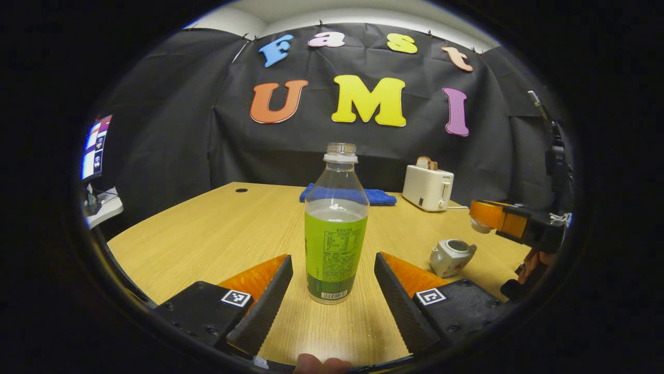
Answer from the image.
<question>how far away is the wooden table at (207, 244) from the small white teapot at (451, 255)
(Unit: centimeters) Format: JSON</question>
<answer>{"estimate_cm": 41.8}</answer>
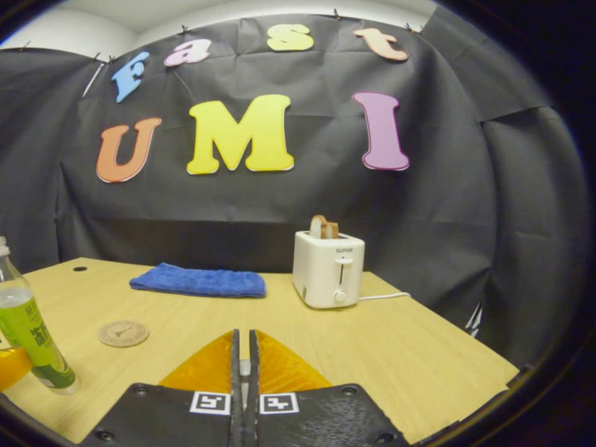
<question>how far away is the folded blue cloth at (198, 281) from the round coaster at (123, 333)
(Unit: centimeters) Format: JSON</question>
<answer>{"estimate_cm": 27.1}</answer>
